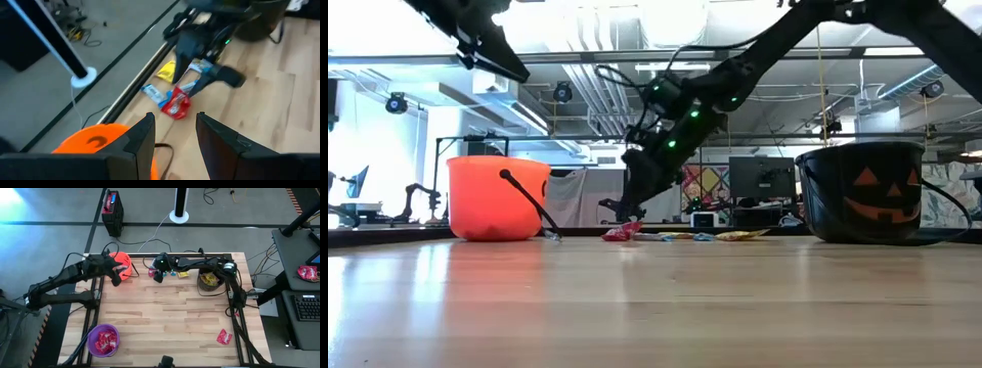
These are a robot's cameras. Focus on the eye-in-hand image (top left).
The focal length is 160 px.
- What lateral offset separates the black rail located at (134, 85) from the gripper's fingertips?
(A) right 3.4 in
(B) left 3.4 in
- B
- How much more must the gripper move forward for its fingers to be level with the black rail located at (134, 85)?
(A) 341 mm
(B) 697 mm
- A
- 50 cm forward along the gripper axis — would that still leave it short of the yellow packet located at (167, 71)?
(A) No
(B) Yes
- A
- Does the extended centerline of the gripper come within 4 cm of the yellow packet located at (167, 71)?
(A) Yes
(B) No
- B
